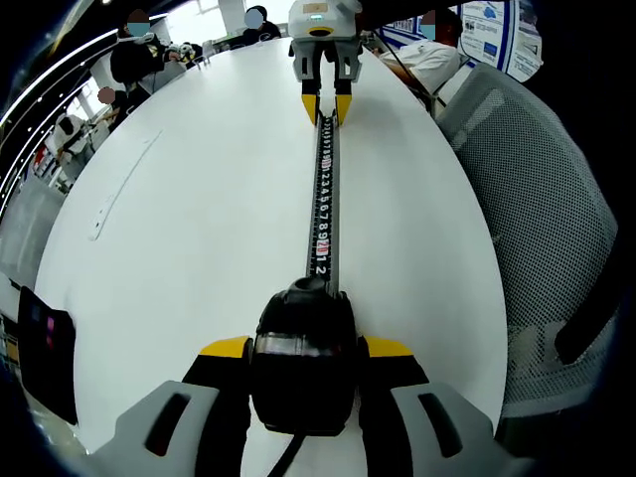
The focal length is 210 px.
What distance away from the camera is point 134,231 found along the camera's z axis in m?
0.222

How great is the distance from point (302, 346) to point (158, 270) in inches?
8.07

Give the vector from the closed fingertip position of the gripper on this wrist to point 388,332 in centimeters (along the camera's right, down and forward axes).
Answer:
(5.6, 1.2, 3.3)

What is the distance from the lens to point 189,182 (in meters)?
0.249

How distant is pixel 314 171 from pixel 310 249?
3.93 inches

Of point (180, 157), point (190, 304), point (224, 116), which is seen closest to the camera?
point (190, 304)

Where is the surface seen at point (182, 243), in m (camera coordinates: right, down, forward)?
(-0.143, 0.001, 0.202)

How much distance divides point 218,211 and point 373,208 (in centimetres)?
16.6

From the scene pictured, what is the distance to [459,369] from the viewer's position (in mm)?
123

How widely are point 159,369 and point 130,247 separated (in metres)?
0.168

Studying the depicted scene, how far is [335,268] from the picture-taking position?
173mm

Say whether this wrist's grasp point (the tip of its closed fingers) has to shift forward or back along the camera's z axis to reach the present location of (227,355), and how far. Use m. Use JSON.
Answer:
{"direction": "back", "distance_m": 0.034}

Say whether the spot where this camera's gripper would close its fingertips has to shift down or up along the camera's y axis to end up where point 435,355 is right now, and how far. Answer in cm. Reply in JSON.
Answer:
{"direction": "down", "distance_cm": 3.4}

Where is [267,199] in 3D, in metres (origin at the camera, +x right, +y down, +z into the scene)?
(-0.047, -0.046, 0.217)

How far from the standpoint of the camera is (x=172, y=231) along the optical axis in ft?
0.696

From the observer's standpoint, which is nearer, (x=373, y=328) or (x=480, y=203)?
(x=373, y=328)

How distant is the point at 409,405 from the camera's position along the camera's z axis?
4.8 centimetres

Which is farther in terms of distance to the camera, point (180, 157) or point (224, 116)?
point (224, 116)

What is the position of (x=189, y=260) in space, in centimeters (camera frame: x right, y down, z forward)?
(-12.7, 1.9, 19.1)

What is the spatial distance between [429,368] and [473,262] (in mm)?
111

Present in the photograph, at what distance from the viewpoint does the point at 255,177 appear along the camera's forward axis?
236mm

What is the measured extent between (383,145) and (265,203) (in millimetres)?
170

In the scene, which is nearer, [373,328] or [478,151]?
[373,328]

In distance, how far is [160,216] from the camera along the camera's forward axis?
8.92 inches

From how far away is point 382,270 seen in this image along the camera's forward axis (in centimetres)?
17.2

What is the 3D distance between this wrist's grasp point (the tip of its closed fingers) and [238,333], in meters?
0.077

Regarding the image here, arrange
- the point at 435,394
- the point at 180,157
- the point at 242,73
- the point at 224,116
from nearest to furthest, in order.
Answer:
1. the point at 435,394
2. the point at 180,157
3. the point at 224,116
4. the point at 242,73
